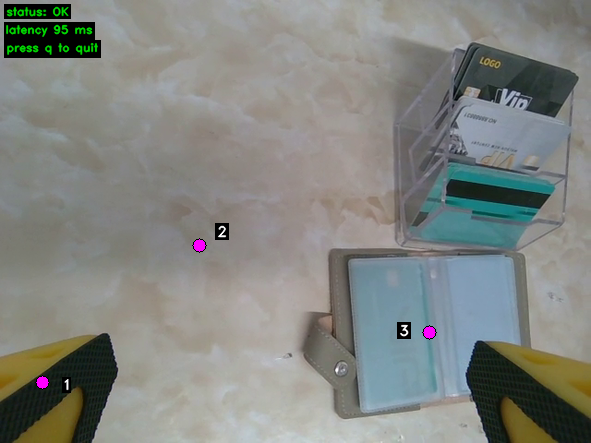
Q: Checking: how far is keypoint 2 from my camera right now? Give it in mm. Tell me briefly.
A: Roughly 218 millimetres.
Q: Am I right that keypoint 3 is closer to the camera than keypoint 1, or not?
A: No
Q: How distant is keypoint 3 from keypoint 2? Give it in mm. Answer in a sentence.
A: I'd say 162 millimetres.
